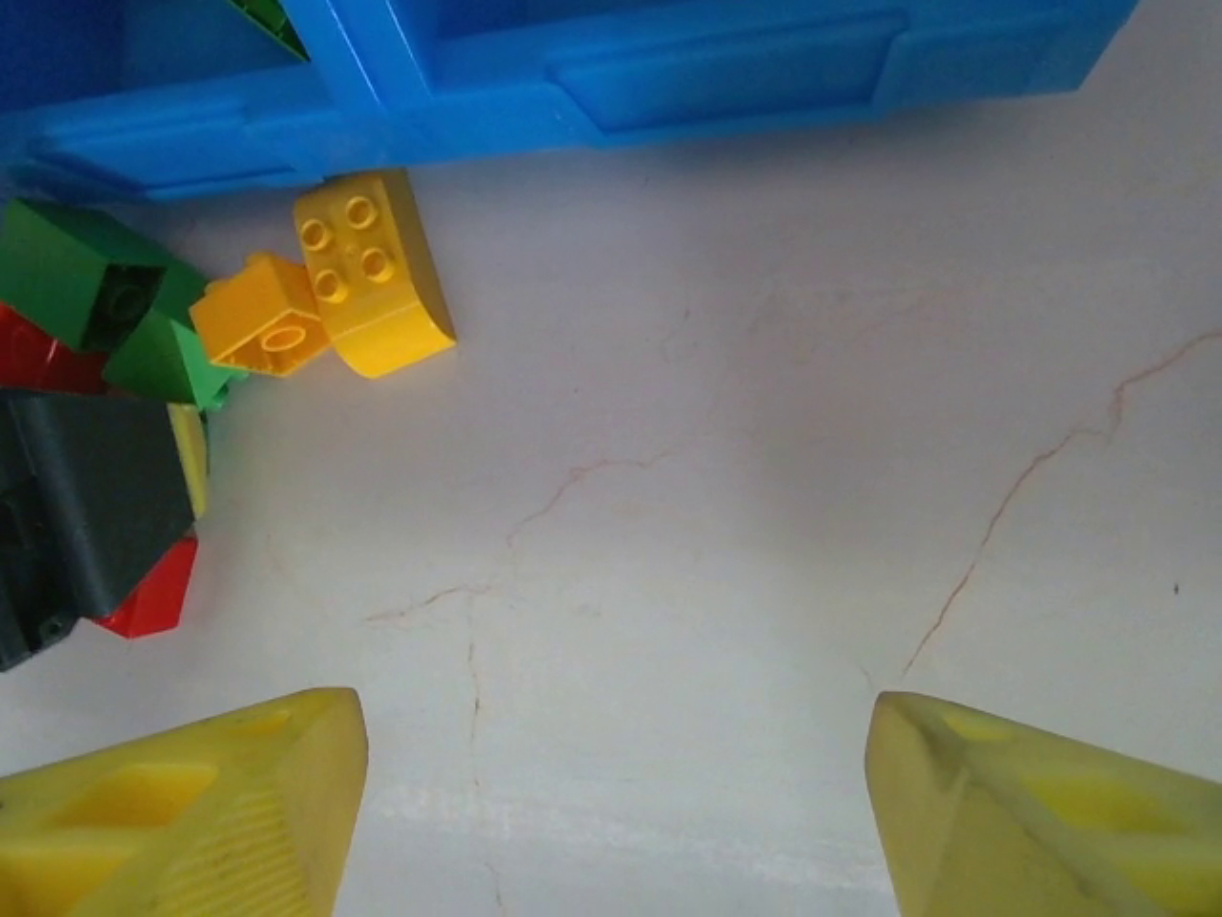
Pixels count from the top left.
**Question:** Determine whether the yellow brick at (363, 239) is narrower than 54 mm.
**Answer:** yes

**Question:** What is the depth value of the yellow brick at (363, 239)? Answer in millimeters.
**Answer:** 216 mm

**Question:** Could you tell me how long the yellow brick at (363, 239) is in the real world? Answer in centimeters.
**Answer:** 5.7 cm

